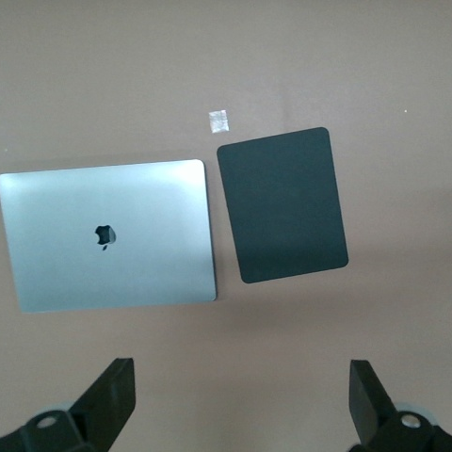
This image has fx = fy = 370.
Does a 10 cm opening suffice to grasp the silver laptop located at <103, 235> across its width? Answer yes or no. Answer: no
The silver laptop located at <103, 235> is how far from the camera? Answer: approximately 53.4 cm
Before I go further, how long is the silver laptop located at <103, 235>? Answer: approximately 30.4 cm
